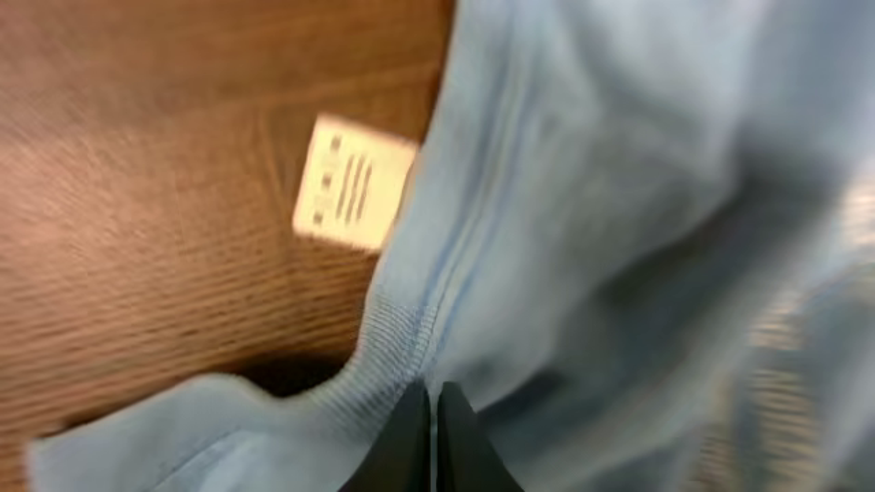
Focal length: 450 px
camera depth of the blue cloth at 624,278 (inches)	4.7
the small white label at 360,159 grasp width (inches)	0.9
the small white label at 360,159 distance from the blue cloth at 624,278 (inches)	3.0
